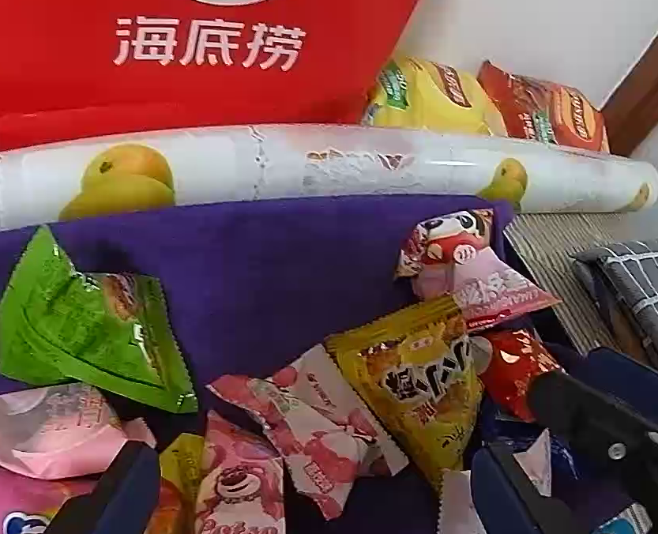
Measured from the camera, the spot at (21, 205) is 6.8 inches away.
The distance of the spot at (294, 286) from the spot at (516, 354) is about 4.7 inches.
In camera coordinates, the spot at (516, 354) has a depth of 9.0 inches.
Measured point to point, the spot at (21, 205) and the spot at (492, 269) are 8.5 inches apart.
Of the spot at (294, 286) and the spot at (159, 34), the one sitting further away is the spot at (294, 286).
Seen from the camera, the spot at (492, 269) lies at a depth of 9.0 inches.
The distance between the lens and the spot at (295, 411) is 6.8 inches.
